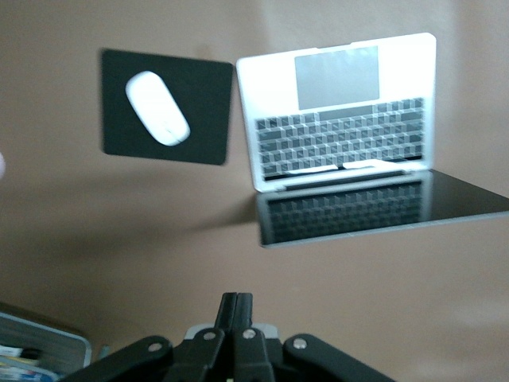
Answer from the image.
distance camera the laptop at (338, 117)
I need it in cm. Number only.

49.6

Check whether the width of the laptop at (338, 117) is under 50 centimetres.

Yes.

